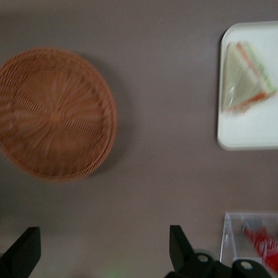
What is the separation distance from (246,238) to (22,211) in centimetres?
57.3

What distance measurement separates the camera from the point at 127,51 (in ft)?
1.64

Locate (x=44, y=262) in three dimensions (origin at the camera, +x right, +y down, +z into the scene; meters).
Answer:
(-0.258, 0.336, 0.601)

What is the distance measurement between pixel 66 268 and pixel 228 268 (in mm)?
626

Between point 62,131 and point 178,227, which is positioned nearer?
point 178,227

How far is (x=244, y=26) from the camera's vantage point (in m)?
0.46

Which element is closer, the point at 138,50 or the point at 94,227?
the point at 138,50

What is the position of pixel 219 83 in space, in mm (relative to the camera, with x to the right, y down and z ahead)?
(175, -122, 493)

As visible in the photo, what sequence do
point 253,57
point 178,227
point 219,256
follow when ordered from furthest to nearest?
point 219,256 → point 253,57 → point 178,227

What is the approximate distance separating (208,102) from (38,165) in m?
0.41

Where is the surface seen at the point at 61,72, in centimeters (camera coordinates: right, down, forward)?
(-17.0, -14.6, 48.9)

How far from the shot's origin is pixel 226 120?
0.50m

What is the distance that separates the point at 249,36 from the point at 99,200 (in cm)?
50.4

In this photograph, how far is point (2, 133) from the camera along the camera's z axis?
0.50 m

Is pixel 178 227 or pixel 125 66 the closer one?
pixel 178 227

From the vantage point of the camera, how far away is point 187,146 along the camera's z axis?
530mm

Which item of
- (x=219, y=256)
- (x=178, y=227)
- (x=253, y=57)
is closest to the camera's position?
(x=178, y=227)

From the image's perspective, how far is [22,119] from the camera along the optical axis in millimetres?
519

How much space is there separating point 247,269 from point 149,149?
441 mm

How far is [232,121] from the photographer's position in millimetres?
501

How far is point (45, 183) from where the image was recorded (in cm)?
56.2

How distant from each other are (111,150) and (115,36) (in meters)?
0.26

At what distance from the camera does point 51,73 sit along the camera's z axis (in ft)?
1.62
